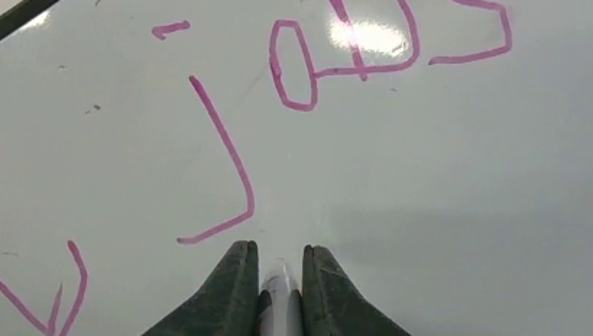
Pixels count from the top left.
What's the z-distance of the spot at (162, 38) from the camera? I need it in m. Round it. 0.19 m
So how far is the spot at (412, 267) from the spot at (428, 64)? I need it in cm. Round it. 7 cm
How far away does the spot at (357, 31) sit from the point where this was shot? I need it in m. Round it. 0.19 m
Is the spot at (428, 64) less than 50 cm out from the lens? yes
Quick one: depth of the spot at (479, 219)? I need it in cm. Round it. 20 cm
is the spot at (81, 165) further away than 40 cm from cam no
